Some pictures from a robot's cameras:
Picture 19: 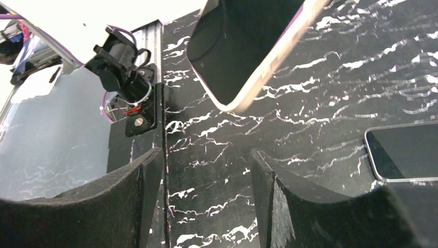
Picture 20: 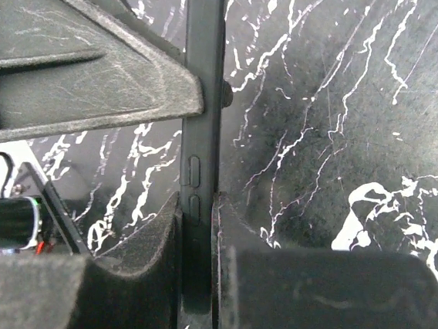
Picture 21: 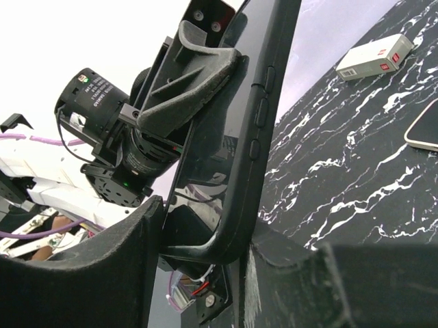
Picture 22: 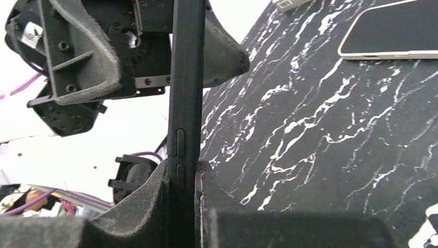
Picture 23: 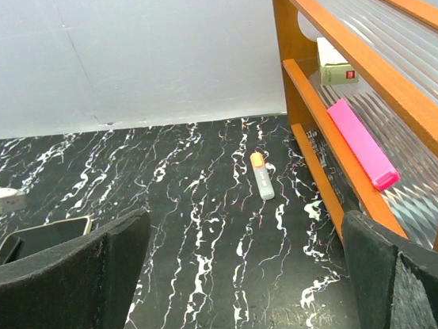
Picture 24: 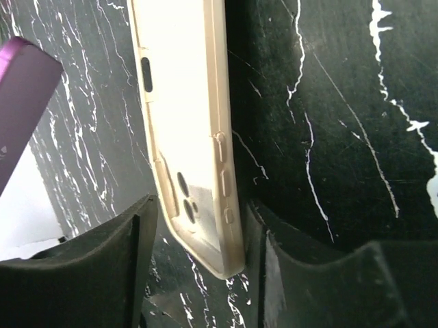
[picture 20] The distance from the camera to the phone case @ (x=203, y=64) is 4 inches.
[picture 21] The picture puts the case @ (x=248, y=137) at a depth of 4 inches.
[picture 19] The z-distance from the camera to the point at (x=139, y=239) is 4 inches.
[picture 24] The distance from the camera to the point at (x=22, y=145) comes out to 8 inches.
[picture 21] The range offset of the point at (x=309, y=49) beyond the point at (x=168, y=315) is 6 inches.
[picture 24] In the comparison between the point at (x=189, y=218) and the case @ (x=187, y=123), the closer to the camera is the case @ (x=187, y=123).
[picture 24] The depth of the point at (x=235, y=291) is 8 inches.
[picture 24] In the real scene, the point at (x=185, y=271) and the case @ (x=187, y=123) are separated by 6 inches, point to point.
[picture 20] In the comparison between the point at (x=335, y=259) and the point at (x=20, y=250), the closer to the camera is the point at (x=335, y=259).
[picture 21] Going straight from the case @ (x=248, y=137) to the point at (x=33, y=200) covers 19 inches.
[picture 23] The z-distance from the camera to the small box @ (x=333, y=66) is 19 inches.
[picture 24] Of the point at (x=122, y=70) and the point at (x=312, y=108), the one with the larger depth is the point at (x=122, y=70).
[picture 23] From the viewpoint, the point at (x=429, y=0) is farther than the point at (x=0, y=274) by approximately 20 inches.
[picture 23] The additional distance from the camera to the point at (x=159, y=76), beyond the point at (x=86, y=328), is 27 inches.
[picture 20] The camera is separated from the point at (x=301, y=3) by 9 inches.
